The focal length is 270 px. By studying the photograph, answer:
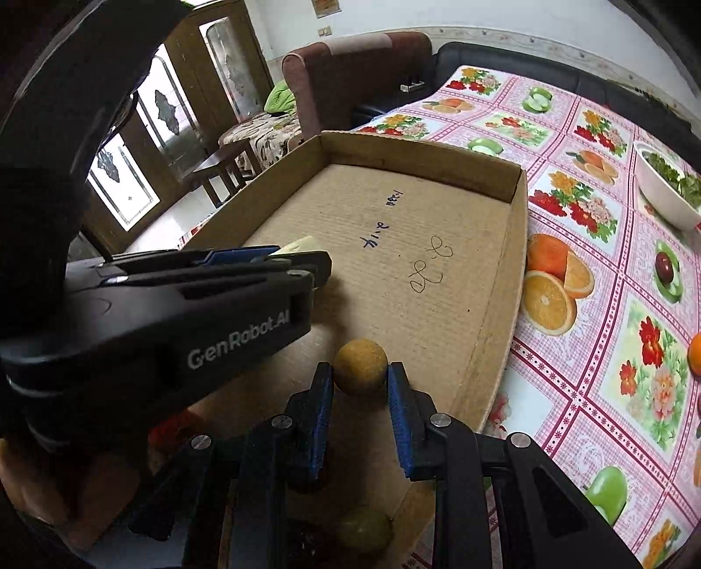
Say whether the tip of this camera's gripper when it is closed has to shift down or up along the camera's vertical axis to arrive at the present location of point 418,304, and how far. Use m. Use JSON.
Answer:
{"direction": "up", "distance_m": 0.035}

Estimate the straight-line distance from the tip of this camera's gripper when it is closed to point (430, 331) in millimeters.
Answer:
45

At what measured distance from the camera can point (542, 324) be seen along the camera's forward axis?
13.6cm

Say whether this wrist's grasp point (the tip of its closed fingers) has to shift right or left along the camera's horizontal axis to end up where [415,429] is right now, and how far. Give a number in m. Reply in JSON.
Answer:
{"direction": "right", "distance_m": 0.017}

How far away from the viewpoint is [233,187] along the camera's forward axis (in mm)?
1466

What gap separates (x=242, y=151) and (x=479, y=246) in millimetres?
1774

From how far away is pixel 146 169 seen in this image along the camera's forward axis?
6.155ft

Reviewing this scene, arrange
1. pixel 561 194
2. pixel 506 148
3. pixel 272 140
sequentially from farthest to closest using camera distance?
pixel 272 140 > pixel 506 148 > pixel 561 194

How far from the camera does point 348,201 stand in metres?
0.219

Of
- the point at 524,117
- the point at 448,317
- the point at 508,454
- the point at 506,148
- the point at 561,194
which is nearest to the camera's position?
the point at 508,454

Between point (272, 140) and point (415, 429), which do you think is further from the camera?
point (272, 140)

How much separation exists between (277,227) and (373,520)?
0.215m

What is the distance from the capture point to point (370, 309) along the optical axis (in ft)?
0.512

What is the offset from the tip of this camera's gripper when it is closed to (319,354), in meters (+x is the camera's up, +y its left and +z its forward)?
(0.007, 0.022, 0.015)

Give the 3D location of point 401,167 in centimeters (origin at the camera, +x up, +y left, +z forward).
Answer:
(12.6, -4.2, 23.0)

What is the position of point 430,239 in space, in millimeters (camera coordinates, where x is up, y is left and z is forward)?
(44, -51, 180)

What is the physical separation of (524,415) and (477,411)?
4.9 centimetres

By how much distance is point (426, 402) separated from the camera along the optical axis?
0.091m

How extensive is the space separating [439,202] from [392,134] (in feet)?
0.553

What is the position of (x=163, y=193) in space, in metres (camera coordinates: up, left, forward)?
(1.162, 2.087, 2.181)

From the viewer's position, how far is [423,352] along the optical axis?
0.137 m

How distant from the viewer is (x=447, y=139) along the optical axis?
27.5cm

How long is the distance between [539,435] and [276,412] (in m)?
0.139

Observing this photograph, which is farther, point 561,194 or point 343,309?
point 561,194

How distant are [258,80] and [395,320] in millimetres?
3460

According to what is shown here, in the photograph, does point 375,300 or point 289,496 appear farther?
point 375,300

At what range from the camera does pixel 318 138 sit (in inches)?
9.63
